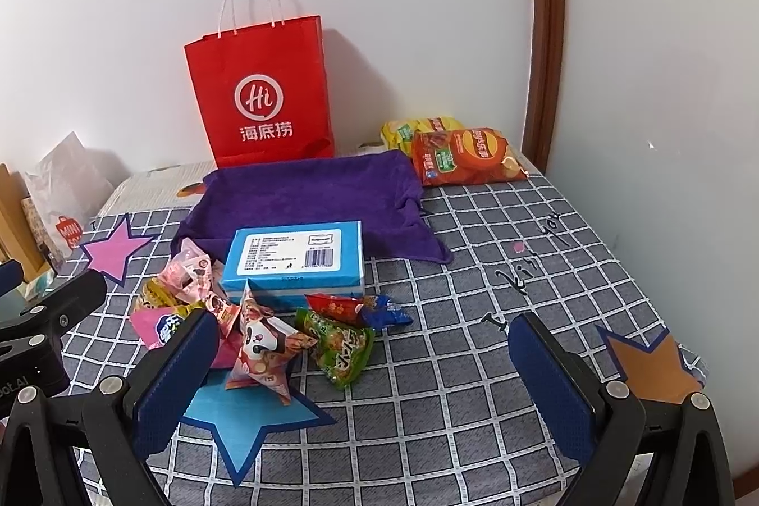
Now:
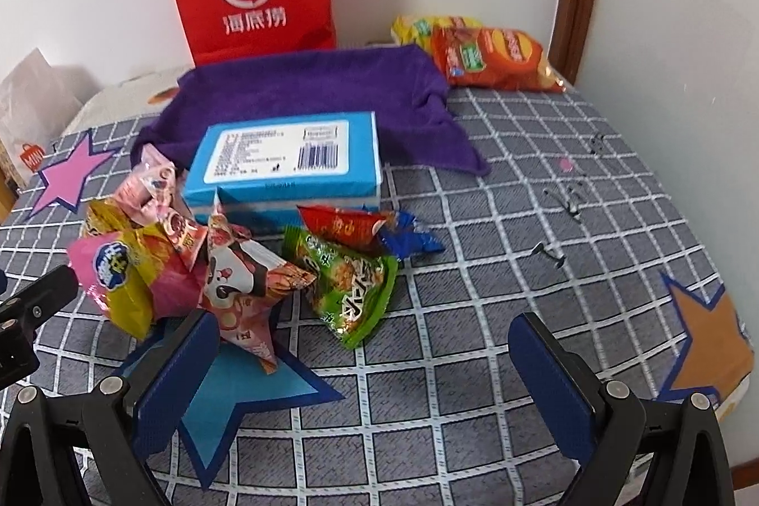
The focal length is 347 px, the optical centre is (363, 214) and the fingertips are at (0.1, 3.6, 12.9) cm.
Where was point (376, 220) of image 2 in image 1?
[357, 304]
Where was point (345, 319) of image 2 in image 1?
[338, 369]
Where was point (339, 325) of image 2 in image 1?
[334, 374]
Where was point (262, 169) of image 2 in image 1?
[279, 266]
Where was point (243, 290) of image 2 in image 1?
[270, 349]
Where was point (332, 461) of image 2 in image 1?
[327, 466]
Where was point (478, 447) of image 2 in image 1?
[433, 458]
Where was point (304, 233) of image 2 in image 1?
[309, 312]
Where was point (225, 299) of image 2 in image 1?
[258, 354]
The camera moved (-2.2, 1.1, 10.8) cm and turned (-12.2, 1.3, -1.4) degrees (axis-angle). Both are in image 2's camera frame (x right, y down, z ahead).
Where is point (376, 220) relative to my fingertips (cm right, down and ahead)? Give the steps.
Same point in image 1: (357, 304)
Lens distortion: small
With the camera's turn undone = (357, 304) rotated by (12.2, -1.3, 1.4) degrees = (348, 228)
Parallax in x = 348 - 376 = -28 px
Pixels from centre = 348 - 363 = -15 px
Depth = (focal length * move right - pixels from centre * move ahead) / parallax = (347 * (-2.2) - (-15) * 10.8) / (-28) = (-763.4 - (-162)) / (-28) = -601.4 / (-28) = 21.5 cm
Right of the camera = (x - centre x) * depth / focal length = (376 - 363) * 21.5 / 347 = 0.8 cm
Down from the camera = (y - centre y) * depth / focal length = (220 - 214) * 21.5 / 347 = 0.4 cm
Offset = (right, down, depth) - fingertips = (0.8, 0.4, 21.5) - (0.1, 3.6, 12.9) = (0.7, -3.2, 8.6) cm
Between the fingers? no
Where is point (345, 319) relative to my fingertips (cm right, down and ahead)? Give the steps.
Same point in image 1: (338, 369)
Lens distortion: too large to triangulate
Estimated depth: about 21.3 cm
Right of the camera: about -1.1 cm
Down from the camera: about 6.7 cm
Offset = (right, down, depth) - fingertips = (-1.1, 6.7, 21.3) - (0.1, 3.6, 12.9) = (-1.2, 3.1, 8.4) cm
Between the fingers? no
